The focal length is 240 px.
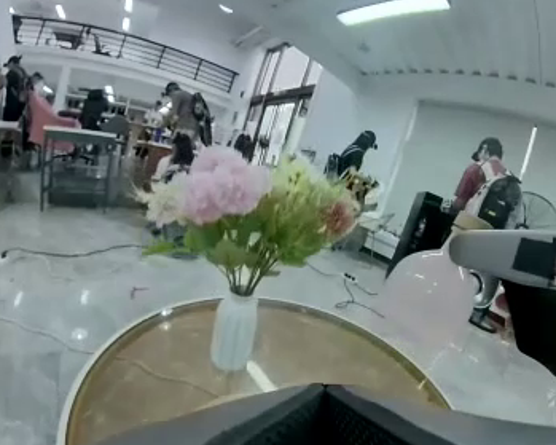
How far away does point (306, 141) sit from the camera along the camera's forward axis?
472.1 centimetres

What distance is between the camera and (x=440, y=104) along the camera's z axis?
2.978 m

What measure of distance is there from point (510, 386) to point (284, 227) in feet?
6.232

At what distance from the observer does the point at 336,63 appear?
11.662 feet

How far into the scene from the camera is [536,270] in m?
0.082

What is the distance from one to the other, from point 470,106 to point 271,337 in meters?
3.902

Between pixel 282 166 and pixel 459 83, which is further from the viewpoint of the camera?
pixel 459 83

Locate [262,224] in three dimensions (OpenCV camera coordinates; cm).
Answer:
(-1.7, 0.2, 26.2)

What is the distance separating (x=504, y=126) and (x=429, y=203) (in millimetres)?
1796

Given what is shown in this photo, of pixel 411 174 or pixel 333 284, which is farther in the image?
pixel 411 174

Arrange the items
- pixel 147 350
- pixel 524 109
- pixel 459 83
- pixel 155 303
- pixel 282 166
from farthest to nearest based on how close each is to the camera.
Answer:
pixel 459 83, pixel 524 109, pixel 155 303, pixel 147 350, pixel 282 166

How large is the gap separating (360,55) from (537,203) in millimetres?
3141

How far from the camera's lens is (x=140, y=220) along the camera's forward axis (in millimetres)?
2364

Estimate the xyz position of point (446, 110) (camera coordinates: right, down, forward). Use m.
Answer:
(2.336, -1.729, 2.903)

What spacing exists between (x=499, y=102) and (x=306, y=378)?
377.2 centimetres

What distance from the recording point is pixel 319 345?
0.490 meters

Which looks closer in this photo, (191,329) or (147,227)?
(191,329)

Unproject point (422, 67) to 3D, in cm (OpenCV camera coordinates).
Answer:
(193.2, -230.8, 286.0)

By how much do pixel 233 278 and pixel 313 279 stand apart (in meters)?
1.745

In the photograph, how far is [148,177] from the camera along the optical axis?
265.0 cm

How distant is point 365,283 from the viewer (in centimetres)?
219.8

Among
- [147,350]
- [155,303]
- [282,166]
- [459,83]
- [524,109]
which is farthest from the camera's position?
[459,83]

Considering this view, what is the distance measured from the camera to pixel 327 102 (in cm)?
443.5
